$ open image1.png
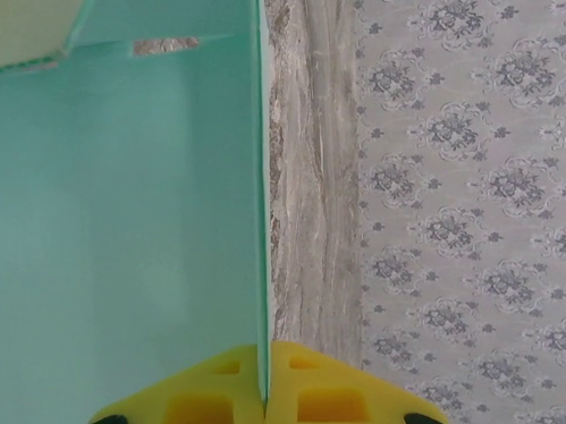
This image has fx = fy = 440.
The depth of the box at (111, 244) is 134 mm.
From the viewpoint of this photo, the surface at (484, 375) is 563 mm away.
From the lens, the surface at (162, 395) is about 70 mm away.
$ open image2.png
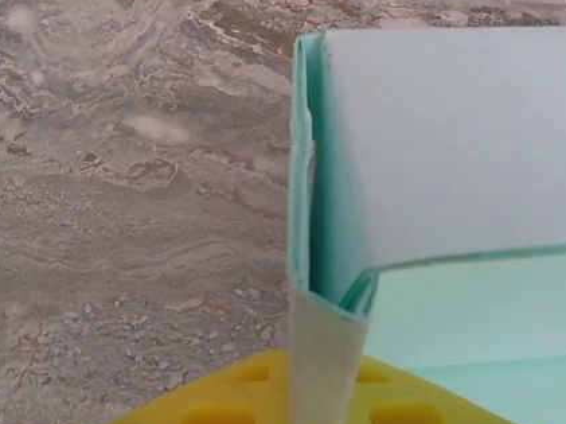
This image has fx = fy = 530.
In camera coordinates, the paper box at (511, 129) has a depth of 56 mm.
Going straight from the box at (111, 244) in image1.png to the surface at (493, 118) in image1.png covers 441 mm.
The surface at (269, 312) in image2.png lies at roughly 215 mm from the camera.
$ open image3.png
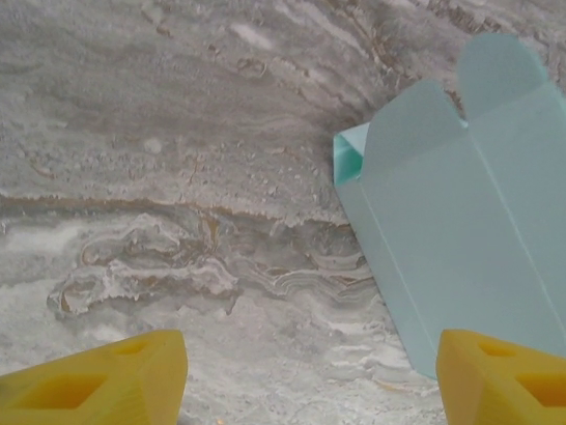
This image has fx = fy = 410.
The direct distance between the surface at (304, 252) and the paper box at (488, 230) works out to 130 mm.
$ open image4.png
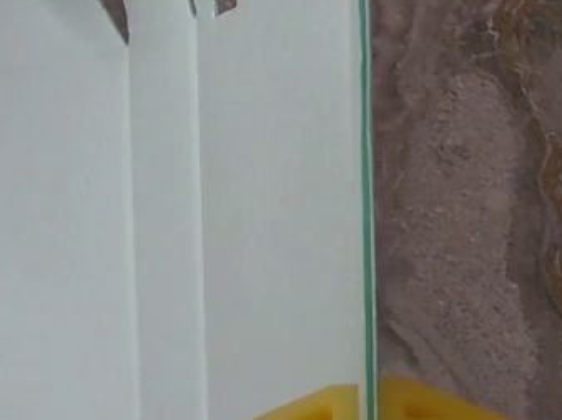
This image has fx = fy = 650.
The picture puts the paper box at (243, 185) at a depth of 159 mm.
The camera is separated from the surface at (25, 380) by 272 mm.
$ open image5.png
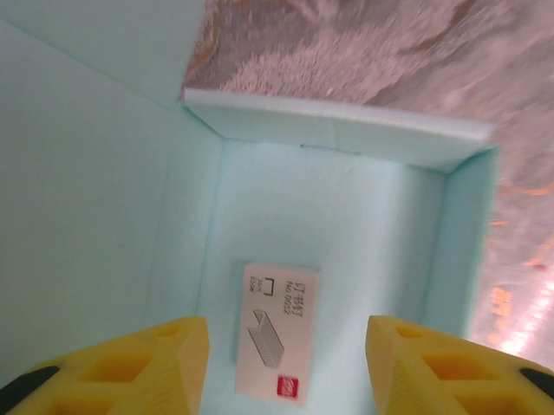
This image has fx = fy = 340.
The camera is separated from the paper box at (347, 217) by 147 mm.
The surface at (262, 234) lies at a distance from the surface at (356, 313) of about 54 mm.
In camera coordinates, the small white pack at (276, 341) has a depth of 136 mm.
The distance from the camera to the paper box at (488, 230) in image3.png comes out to 187 mm.
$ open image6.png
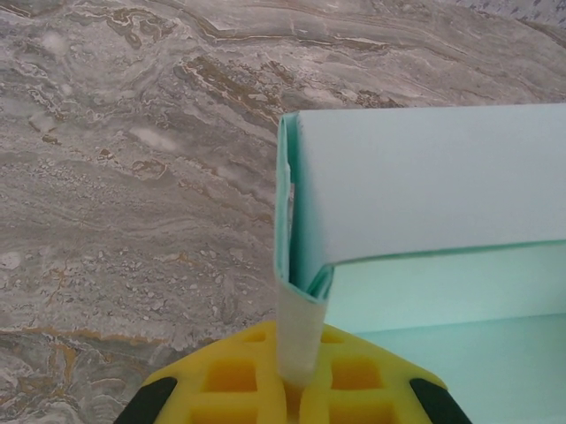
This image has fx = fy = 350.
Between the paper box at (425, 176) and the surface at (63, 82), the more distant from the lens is the surface at (63, 82).
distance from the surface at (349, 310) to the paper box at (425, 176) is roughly 75 mm
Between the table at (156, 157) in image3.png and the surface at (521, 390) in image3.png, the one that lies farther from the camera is the table at (156, 157) in image3.png.
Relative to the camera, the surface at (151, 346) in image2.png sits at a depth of 206 mm.
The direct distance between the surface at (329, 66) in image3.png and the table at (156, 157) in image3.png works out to 157 mm.
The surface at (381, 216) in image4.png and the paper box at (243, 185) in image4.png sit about 152 mm from each other.
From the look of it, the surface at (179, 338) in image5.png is 76 mm from the camera.
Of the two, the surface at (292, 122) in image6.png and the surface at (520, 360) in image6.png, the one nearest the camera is the surface at (292, 122) in image6.png.
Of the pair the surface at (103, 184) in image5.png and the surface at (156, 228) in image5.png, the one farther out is the surface at (156, 228) in image5.png.
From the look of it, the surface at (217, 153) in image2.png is 251 mm from the camera.
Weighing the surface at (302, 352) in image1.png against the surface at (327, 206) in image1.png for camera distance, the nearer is the surface at (302, 352) in image1.png.
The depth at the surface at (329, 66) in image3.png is 323 mm.
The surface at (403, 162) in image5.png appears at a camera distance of 140 mm.
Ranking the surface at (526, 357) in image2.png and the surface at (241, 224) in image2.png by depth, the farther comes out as the surface at (241, 224) in image2.png.
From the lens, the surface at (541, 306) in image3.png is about 176 mm away.
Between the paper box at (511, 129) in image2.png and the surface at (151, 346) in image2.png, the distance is 178 mm.
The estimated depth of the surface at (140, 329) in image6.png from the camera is 193 mm.
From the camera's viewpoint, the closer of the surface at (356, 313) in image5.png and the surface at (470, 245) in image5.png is the surface at (470, 245) in image5.png.
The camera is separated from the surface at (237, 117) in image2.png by 262 mm.
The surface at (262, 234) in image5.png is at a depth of 156 mm.
